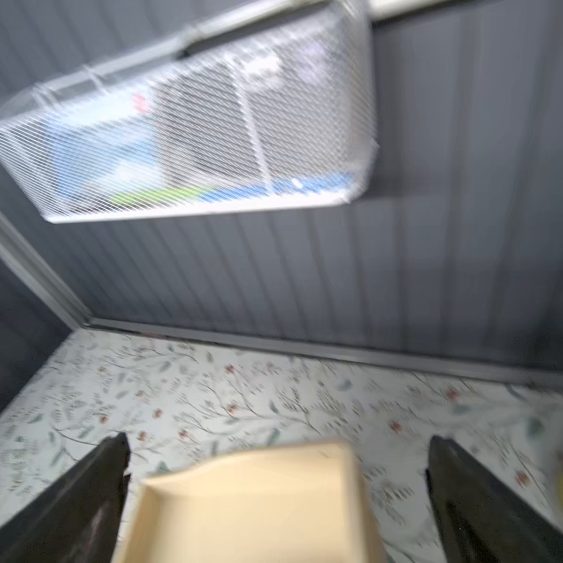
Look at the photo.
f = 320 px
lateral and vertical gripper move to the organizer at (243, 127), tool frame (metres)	left 0.03 / up 0.07
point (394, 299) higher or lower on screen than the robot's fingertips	higher
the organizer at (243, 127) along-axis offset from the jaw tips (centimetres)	21
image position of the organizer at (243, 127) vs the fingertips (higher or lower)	higher
